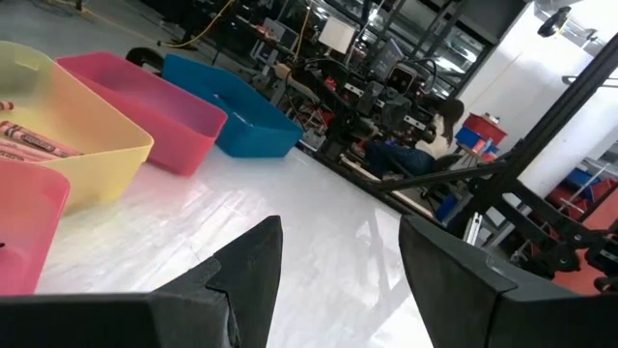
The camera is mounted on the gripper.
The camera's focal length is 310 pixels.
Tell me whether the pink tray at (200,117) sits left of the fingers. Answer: yes
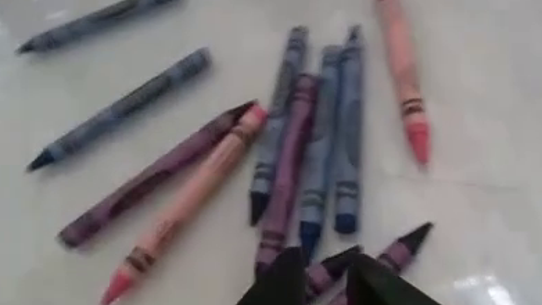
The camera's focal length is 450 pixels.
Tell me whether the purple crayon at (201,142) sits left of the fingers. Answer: yes
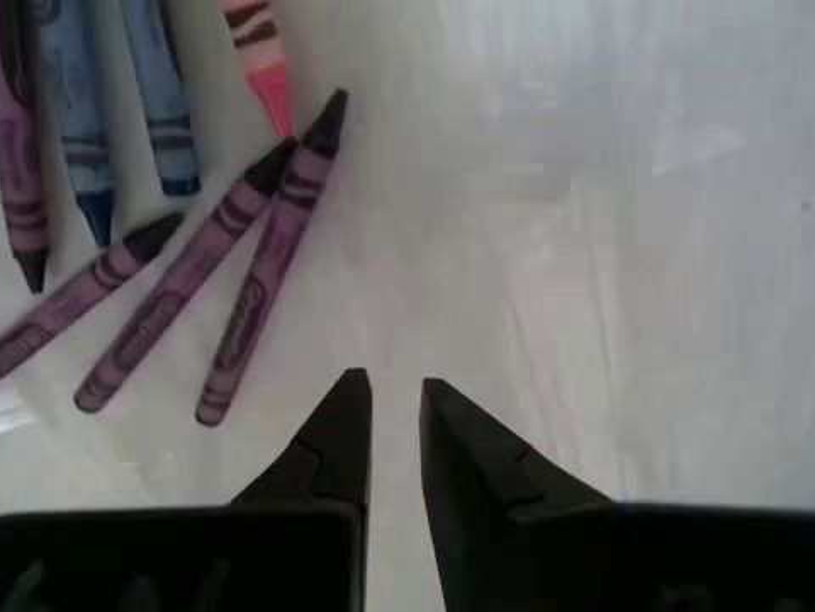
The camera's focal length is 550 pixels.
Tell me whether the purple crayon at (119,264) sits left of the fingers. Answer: yes
